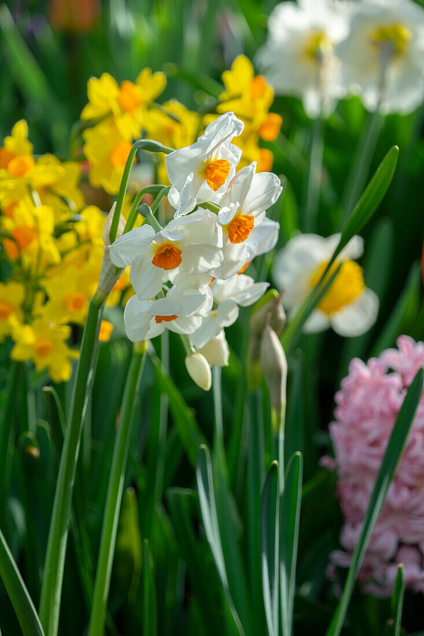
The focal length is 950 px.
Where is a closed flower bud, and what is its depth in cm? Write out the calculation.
Location: (274, 373)
Edge pixels: (268, 321), (277, 431)
Apparent size = sqrt((277 - 268)**2 + (431 - 321)**2) = 110 px
Actual size ~ 5.0 cm
Depth = focal length * actual size / apparent size = 950 * 5.0 / 110 = 43.2 cm
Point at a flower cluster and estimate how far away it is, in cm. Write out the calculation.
Location: (201, 248)
Edge pixels: (191, 374), (235, 116)
Apparent size = sqrt((235 - 191)**2 + (374 - 116)**2) = 262 px
Actual size ~ 9.6 cm
Depth = focal length * actual size / apparent size = 950 * 9.6 / 262 = 34.8 cm
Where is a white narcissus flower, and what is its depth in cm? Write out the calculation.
Location: (246, 218)
Edge pixels: (227, 277), (255, 161)
Apparent size = sqrt((255 - 227)**2 + (277 - 161)**2) = 119 px
Actual size ~ 4.5 cm
Depth = focal length * actual size / apparent size = 950 * 4.5 / 119 = 35.9 cm
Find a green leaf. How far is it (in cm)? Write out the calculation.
Location: (369, 199)
Edge pixels: (332, 261), (398, 150)
Apparent size = sqrt((398 - 332)**2 + (261 - 150)**2) = 129 px
Actual size ~ 5.6 cm
Depth = focal length * actual size / apparent size = 950 * 5.6 / 129 = 41.2 cm
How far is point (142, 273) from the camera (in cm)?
34.8
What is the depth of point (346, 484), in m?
0.55
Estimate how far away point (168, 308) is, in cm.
34.2
